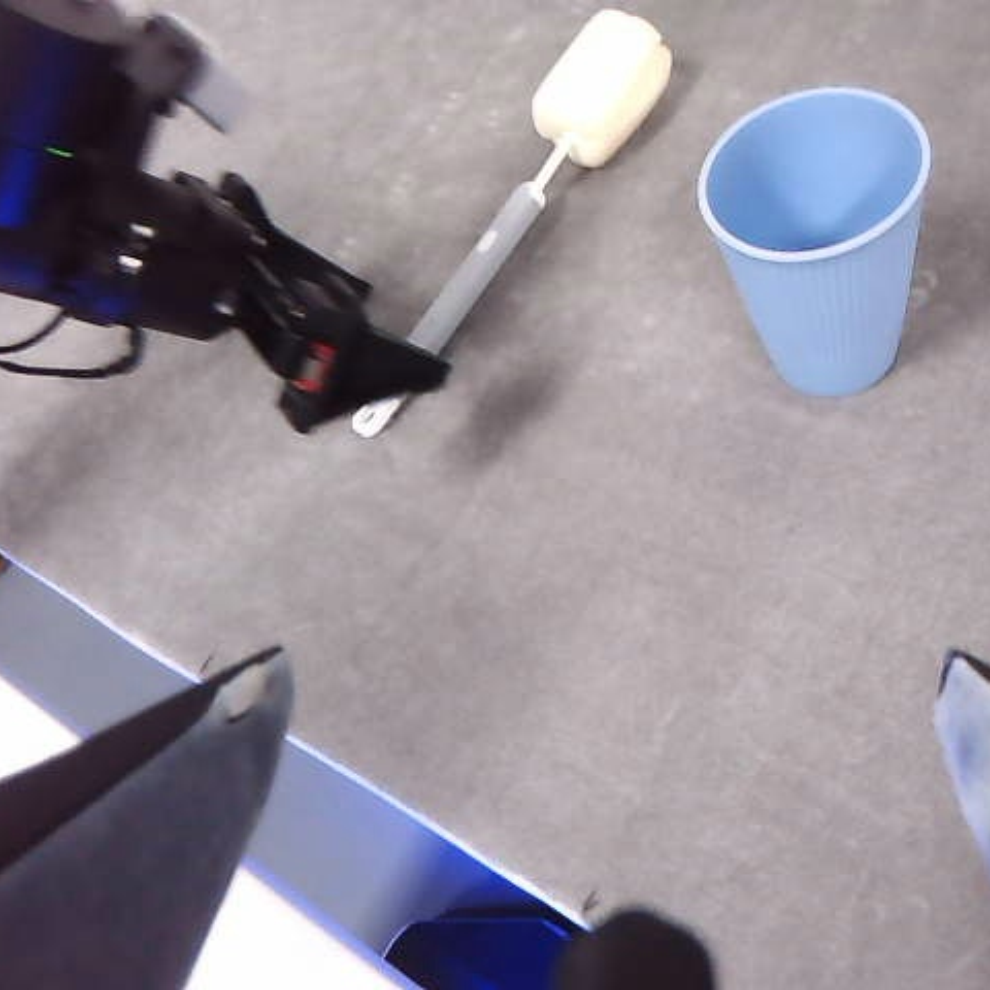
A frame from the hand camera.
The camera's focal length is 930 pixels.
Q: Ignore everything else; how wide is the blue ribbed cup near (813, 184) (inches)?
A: Maybe 3.0in.
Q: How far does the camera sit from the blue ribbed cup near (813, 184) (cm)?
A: Somewhere near 38.1cm.
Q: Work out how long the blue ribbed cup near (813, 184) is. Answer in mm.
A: My estimate is 112mm.
